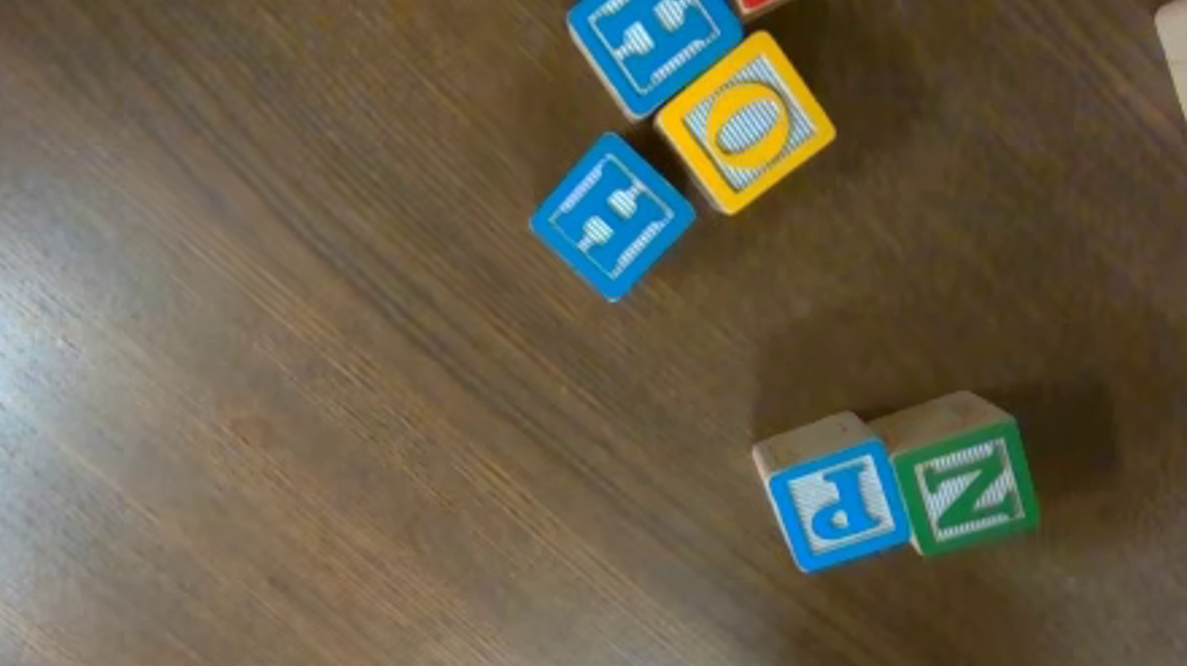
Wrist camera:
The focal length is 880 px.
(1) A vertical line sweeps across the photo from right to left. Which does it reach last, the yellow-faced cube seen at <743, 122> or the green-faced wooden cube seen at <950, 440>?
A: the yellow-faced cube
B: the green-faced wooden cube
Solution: A
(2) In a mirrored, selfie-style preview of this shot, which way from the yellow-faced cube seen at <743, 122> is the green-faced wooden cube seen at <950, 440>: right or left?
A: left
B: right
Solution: A
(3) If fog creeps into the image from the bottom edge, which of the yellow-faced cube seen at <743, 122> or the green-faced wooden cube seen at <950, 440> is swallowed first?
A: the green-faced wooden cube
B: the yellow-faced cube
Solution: A
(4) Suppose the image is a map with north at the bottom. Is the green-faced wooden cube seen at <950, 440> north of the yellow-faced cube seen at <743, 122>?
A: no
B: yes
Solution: B
